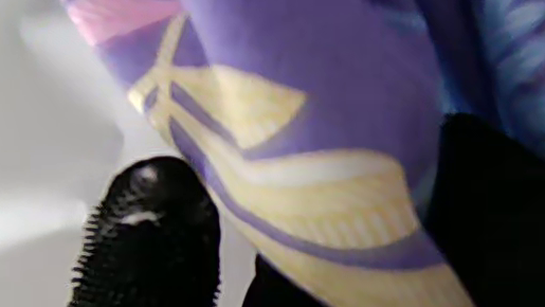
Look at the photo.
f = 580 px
The camera sees the spot at (12, 233) at a depth of 75 cm.
Along the camera's viewing axis, the spot at (20, 257) is 77 cm out.
The distance between the lens and the spot at (92, 159) is 84 cm.
